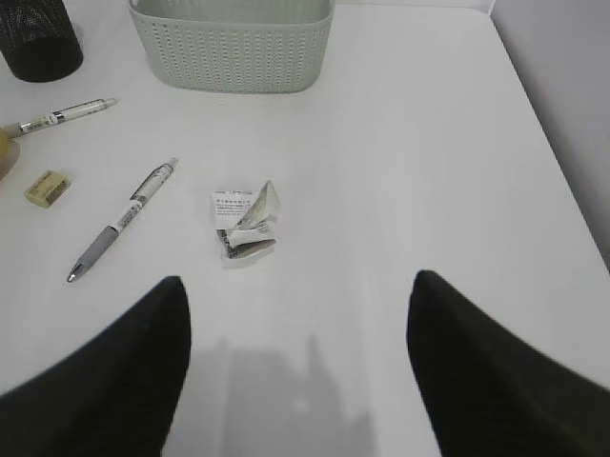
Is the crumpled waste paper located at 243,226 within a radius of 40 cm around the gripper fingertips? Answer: yes
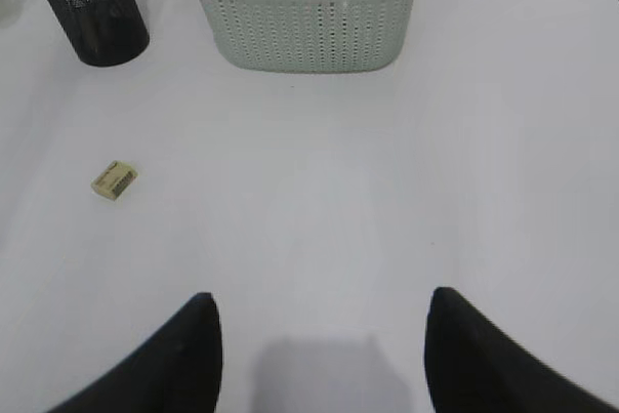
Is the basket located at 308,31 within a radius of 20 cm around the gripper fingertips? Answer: no
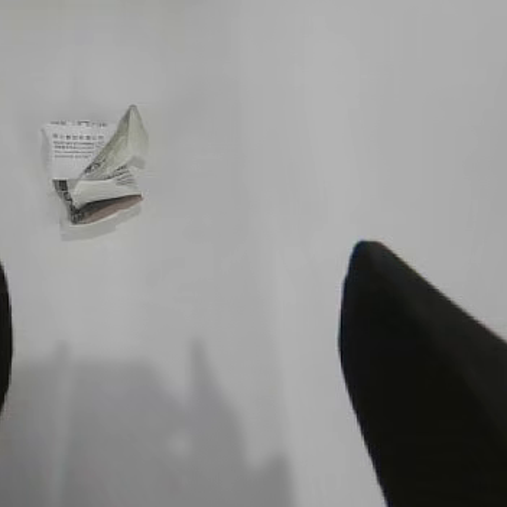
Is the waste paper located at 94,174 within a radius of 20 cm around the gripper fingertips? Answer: no
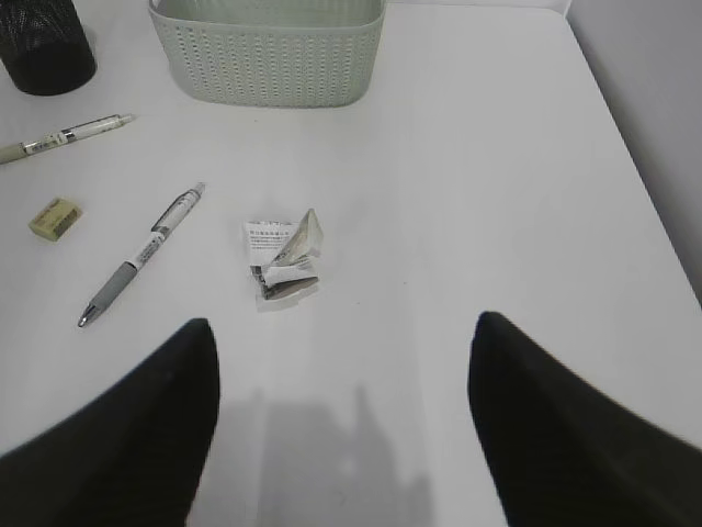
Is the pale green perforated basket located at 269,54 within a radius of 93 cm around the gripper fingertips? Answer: yes
